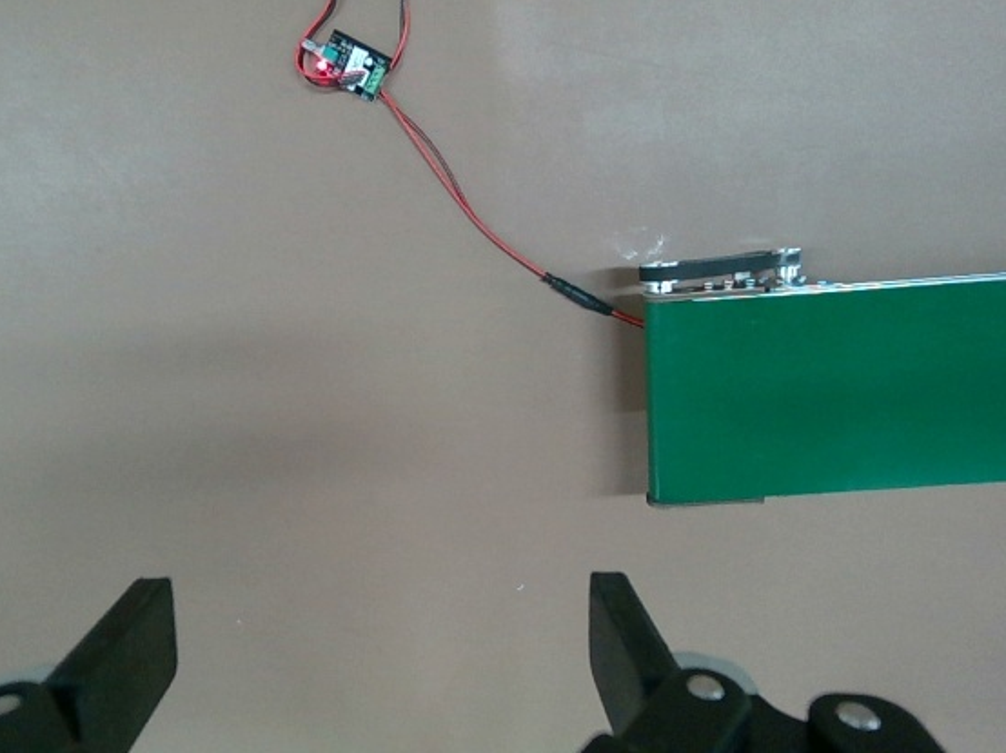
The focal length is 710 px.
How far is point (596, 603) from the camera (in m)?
0.142
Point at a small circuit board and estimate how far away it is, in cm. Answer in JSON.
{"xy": [362, 68], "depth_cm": 52.1}
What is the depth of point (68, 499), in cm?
60.4
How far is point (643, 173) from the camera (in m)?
0.538
